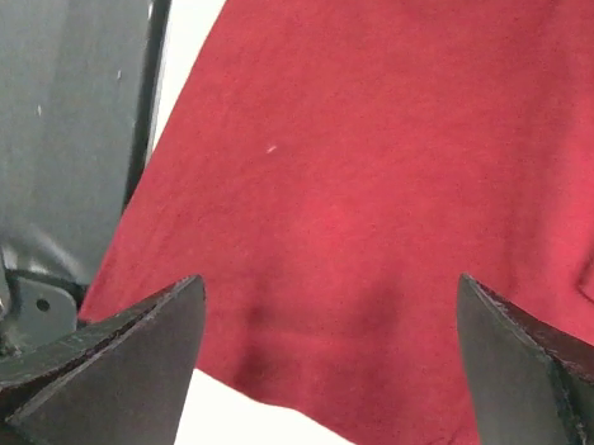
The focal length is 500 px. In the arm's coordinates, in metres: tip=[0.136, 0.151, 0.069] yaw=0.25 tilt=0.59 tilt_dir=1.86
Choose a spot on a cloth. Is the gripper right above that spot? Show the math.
Cloth: at (399, 122)
Going straight down, the gripper lands at: (338, 230)
Gap right in the image: about 0.024 m
Gap up in the image: about 0.045 m
Image right, in the arm's axes = (cos(yaw), sin(yaw)) = (cos(0.25), sin(0.25)) = (0.969, 0.247)
Image up, in the arm's axes = (-sin(yaw), cos(yaw)) = (-0.247, 0.969)
Move = gap right * image right + gap up * image up = 0.024 * (0.969, 0.247) + 0.045 * (-0.247, 0.969) = (0.012, 0.050) m
Target = tip + move = (0.136, 0.151) + (0.012, 0.050) = (0.148, 0.201) m
Distance to move = sqrt(0.012^2 + 0.050^2) = 0.051 m
Lined up (within 0.02 m)? 0.051 >= 0.02, so no
